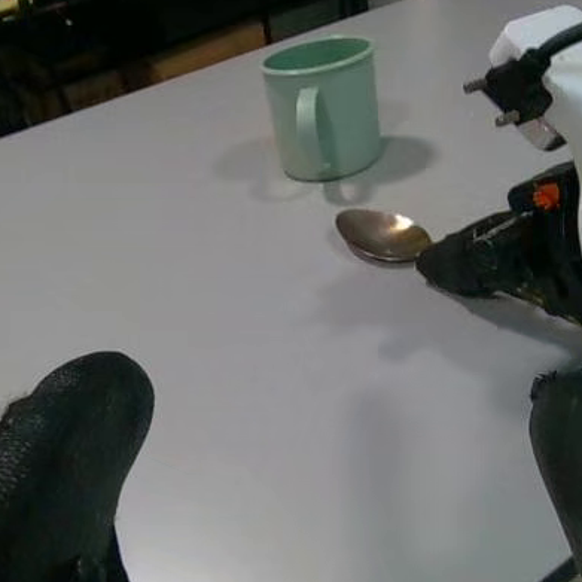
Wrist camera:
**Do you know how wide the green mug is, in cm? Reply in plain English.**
Close to 7.2 cm.

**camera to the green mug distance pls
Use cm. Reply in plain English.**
About 39.2 cm from the camera.

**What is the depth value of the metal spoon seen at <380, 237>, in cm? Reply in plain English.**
35.8 cm.

